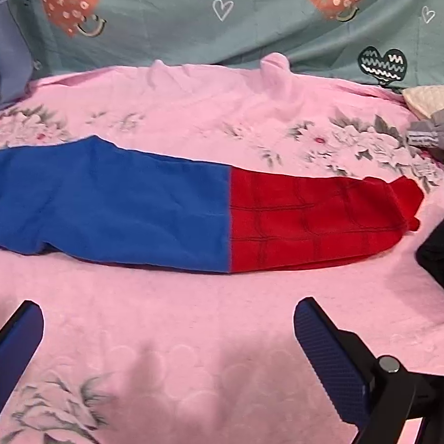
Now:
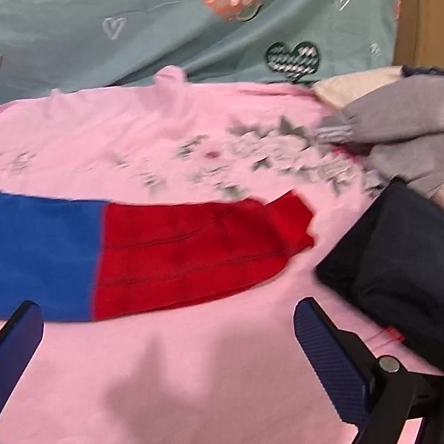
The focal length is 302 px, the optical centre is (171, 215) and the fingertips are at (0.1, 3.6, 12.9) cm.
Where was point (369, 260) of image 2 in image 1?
out of view
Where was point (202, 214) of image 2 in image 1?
[327, 186]
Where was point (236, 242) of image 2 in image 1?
[359, 214]
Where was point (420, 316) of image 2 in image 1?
out of view
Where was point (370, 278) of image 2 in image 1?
out of view
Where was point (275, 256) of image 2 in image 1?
[392, 231]
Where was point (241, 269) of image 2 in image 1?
[363, 239]
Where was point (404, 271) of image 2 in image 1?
out of view
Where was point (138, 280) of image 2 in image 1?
[269, 240]
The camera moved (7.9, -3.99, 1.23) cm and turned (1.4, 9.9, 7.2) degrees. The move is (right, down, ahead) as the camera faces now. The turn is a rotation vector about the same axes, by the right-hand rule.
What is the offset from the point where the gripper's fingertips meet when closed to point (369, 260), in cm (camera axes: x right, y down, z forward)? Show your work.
In image 1: out of view, so can't triangulate
Depth: about 21.8 cm
Right of the camera: about 17.2 cm
Down from the camera: about 3.8 cm
From the fingertips = (right, down, depth) - fingertips = (17.2, 3.8, 21.8) - (0.1, 3.6, 12.9) = (17.1, 0.2, 8.9) cm
Between the fingers? no
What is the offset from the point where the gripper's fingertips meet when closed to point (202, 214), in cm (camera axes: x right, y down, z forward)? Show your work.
In image 1: (327, 186)
Lens distortion: too large to triangulate
Depth: about 31.7 cm
Right of the camera: about 3.4 cm
Down from the camera: about -0.2 cm
From the fingertips = (right, down, depth) - fingertips = (3.4, -0.2, 31.7) - (0.1, 3.6, 12.9) = (3.3, -3.8, 18.8) cm
Between the fingers? no
